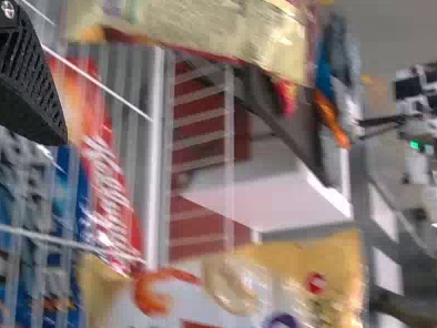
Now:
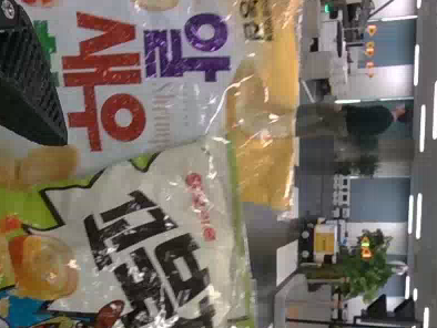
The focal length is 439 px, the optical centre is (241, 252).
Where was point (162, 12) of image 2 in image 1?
[246, 316]
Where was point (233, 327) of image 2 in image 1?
out of view
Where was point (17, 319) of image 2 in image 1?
out of view
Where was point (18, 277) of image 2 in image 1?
out of view
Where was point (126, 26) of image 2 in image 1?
out of view
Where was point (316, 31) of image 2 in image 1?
[406, 166]
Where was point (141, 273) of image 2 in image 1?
out of view
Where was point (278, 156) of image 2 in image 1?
out of view
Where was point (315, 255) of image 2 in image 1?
out of view
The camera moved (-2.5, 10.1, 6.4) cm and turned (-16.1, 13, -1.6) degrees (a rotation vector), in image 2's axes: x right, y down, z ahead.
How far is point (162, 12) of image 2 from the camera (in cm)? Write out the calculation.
In image 1: (246, 316)
Lens distortion: small
Corrected for the turn = (246, 316) rotated by (16.1, -13, 1.6) degrees = (144, 190)
Parallax in y = 190 − 12 = 178 px
Pixels from centre = 190 − 252 = -62 px
Depth = (focal length × move down − pixels from centre × move ahead) / parallax = (439 × 10.1 − (-62) × 6.4) / 178 = (4433.9 − (-396.8)) / 178 = 4830.7 / 178 = 27.1 cm
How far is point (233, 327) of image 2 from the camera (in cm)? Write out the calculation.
In image 1: out of view, so can't triangulate
Estimated depth ≈ 26.5 cm
